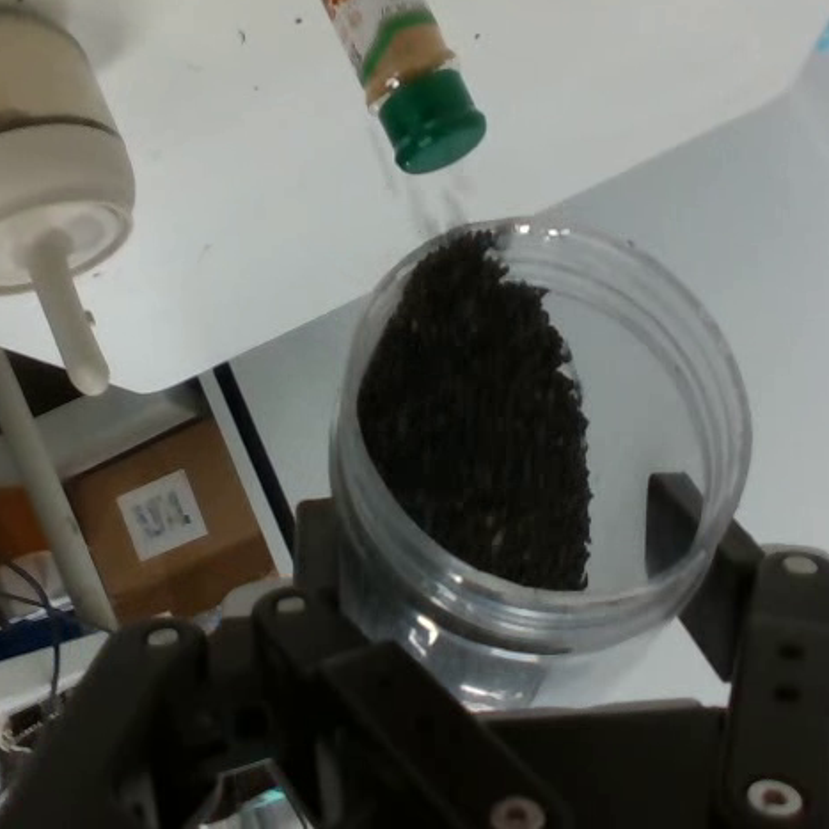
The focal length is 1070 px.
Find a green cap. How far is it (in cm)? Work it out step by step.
Pixel: (432, 119)
Edge pixels: (416, 78), (450, 164)
Apparent span = sqrt((450 - 416)^2 + (164 - 78)^2) = 92 px
Actual span: about 3.6 cm
Distance = focal length * actual span / apparent span = 1070 * 3.6 / 92 = 41.9 cm
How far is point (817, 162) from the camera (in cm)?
103.1
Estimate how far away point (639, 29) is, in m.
0.63
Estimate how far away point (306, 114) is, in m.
0.56
